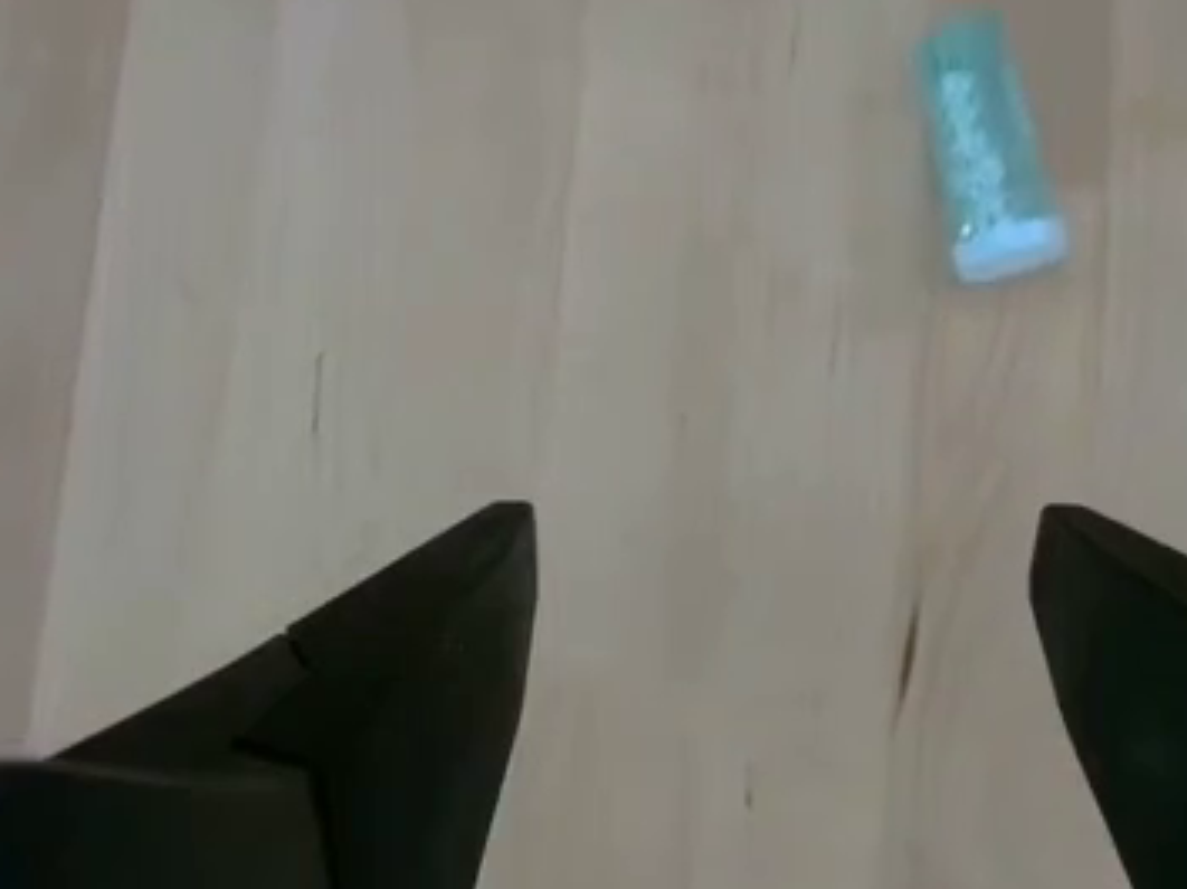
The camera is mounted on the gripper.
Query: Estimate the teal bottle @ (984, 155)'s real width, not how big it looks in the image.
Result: 25 mm
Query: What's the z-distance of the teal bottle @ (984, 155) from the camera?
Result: 270 mm
